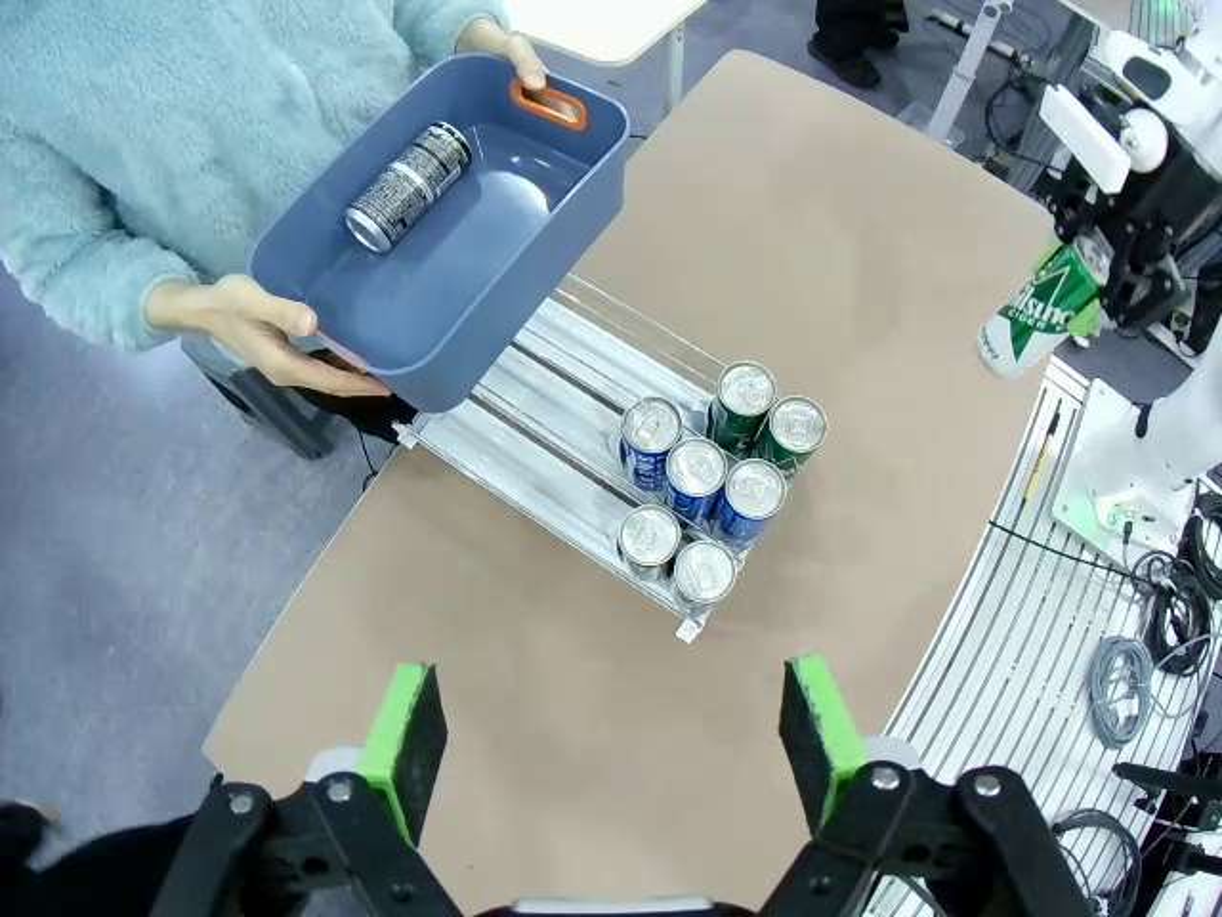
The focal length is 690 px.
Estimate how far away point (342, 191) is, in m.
0.489
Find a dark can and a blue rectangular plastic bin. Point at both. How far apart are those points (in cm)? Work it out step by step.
Dark can: at (753, 495), depth ≈ 55.8 cm
Blue rectangular plastic bin: at (426, 314), depth ≈ 52.8 cm
Gap across the image ≈ 30.2 cm
Depth gap = 55.8 - 52.8 = 3.0 cm
Distance = sqrt(gap across the image^2 + depth gap^2) = sqrt(30.2^2 + 3.0^2) = 30.3 cm
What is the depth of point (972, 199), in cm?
81.4
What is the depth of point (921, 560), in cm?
67.9
